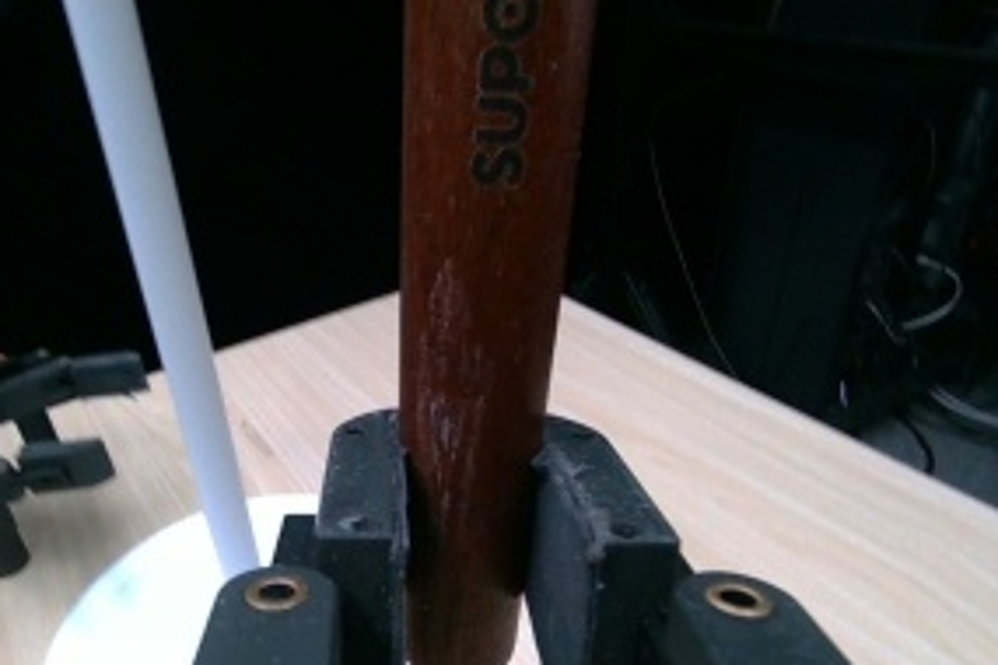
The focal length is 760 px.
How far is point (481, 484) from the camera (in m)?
0.088
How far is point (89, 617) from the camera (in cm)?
39.8
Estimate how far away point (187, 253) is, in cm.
26.1
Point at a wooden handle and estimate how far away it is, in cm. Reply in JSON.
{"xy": [495, 47], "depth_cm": 6.8}
